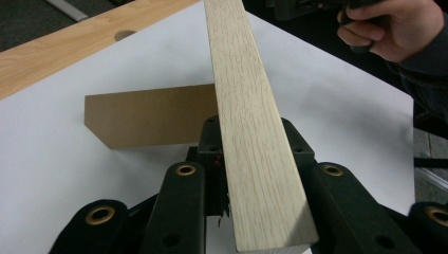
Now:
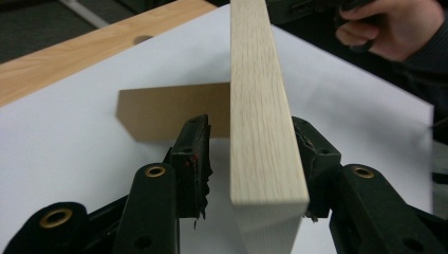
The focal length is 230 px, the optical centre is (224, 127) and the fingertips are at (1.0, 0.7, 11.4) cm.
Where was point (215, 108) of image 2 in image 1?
[195, 112]
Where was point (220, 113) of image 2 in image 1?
[200, 117]
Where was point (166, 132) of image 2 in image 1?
[143, 139]
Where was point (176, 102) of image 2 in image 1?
[152, 106]
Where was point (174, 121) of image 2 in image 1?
[151, 126]
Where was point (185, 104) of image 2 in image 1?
[162, 108]
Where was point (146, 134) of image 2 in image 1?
[121, 142]
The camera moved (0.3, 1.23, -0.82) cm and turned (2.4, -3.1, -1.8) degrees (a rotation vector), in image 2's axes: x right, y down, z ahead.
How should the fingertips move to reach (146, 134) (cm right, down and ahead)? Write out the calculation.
In image 1: (121, 142)
Lens distortion: too large to triangulate
Estimated depth ≈ 27.2 cm
Right of the camera = (x − centre x) × depth / focal length = (146 − 224) × 27.2 / 230 = -9.2 cm
Down from the camera = (y − centre y) × depth / focal length = (134 − 127) × 27.2 / 230 = 0.8 cm
From the fingertips = (right, down, depth) − fingertips = (-9.2, 0.8, 27.2) − (1.0, 0.7, 11.4) = (-10.2, 0.1, 15.8) cm
Is that point where the fingertips would close? no
